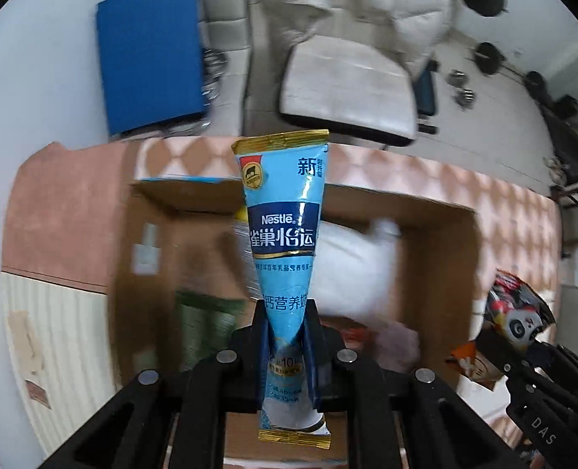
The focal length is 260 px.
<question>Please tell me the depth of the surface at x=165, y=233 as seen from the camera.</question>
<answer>~0.255m</answer>
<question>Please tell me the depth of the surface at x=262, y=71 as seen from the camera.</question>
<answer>~0.920m</answer>
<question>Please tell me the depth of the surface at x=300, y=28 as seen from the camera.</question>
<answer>~0.645m</answer>
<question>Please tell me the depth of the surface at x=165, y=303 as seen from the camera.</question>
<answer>~0.253m</answer>
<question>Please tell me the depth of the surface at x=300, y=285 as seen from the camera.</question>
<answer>~0.101m</answer>
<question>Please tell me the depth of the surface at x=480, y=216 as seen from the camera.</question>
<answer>~0.328m</answer>
